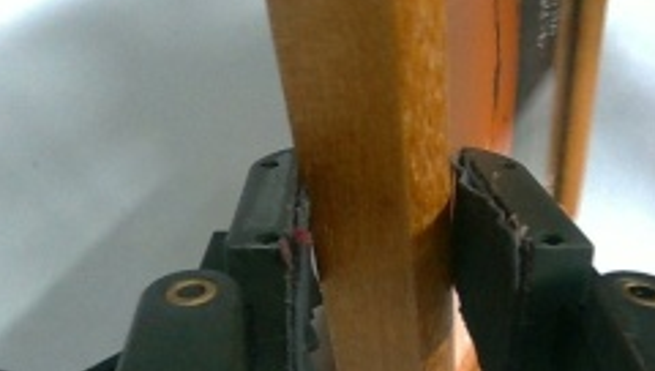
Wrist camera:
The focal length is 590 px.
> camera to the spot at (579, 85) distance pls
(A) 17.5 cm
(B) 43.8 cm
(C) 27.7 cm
A
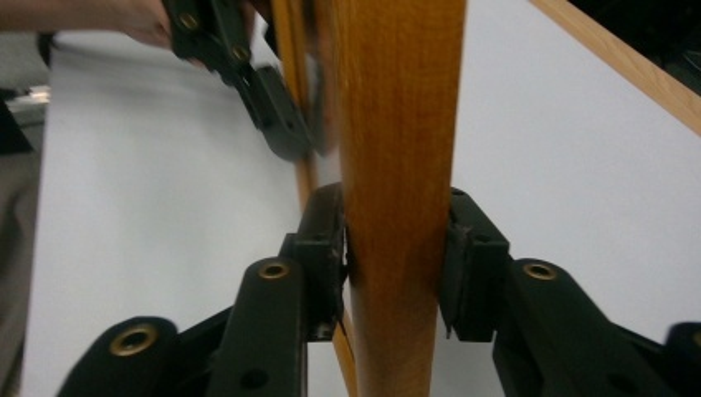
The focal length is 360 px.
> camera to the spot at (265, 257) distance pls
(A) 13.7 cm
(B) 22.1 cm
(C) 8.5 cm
B
